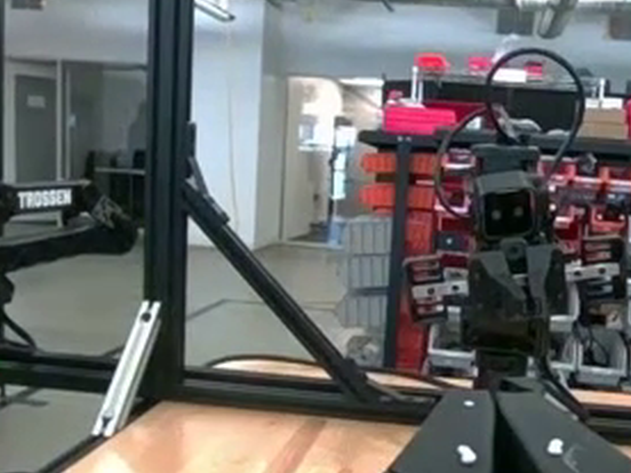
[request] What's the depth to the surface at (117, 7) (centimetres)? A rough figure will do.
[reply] It's about 502 centimetres away.
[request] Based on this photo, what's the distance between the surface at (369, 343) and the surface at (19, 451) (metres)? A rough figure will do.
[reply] My estimate is 1.31 metres.
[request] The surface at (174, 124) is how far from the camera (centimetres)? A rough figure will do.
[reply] It's roughly 76 centimetres from the lens.
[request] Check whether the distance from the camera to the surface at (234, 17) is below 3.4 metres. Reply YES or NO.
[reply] NO
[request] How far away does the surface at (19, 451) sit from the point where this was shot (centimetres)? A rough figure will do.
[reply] It's 280 centimetres away.
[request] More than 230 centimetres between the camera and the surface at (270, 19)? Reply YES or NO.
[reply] YES
